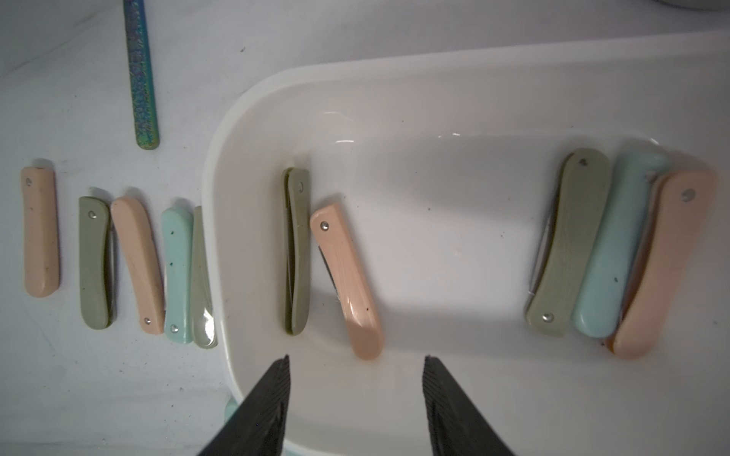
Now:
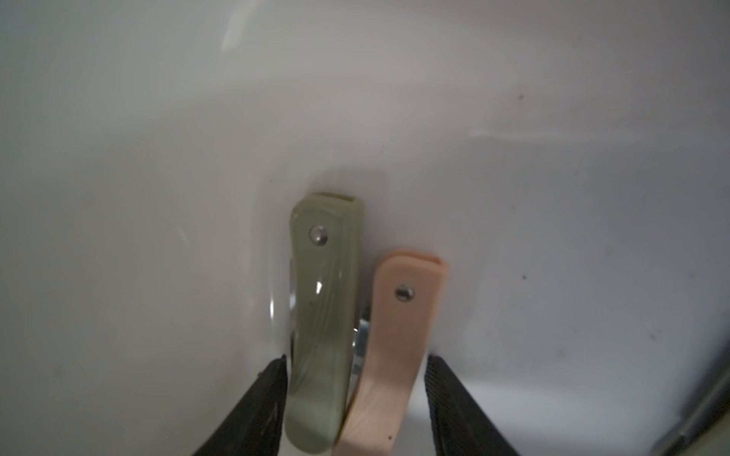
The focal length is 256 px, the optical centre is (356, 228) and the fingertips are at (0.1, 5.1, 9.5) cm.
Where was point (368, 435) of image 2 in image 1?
[355, 311]
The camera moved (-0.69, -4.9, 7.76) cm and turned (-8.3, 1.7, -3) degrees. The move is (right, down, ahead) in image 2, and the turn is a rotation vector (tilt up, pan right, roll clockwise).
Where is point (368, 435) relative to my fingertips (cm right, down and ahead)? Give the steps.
Same point in image 1: (355, 311)
Lens distortion: small
Without the rotation = (355, 311) rotated by (8.3, -1.7, 3) degrees = (344, 271)
Shift in y = 271 - 435 = -164 px
Pixels from centre = 271 - 228 = 43 px
Depth = (focal length · move down - pixels from centre · move ahead) / shift = (256 · (-4.9) - 43 · 7.76) / (-164) = (-1254.4 - 333.68) / (-164) = -1588.08 / (-164) = 9.7 cm
Right of the camera ≈ 0.5 cm
Down from the camera ≈ 7.4 cm
Offset = (right, down, depth) - fingertips = (0.5, 7.4, 9.7) - (0.1, 5.1, 9.5) = (0.4, 2.3, 0.2) cm
Would the fingertips close on that exact spot? no
